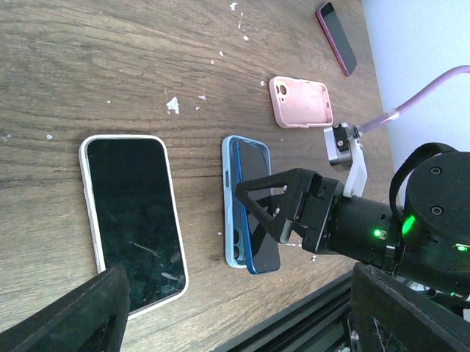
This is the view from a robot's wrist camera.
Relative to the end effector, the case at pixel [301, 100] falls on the right.
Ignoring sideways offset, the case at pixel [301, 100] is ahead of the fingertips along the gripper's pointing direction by 0.405 m.
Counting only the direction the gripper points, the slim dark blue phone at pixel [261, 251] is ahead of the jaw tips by 0.180 m.
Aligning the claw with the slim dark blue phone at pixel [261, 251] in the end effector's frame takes 0.025 m to the right and 0.132 m down.
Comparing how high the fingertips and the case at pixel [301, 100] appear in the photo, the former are lower.
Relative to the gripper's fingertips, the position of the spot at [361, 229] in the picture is higher.
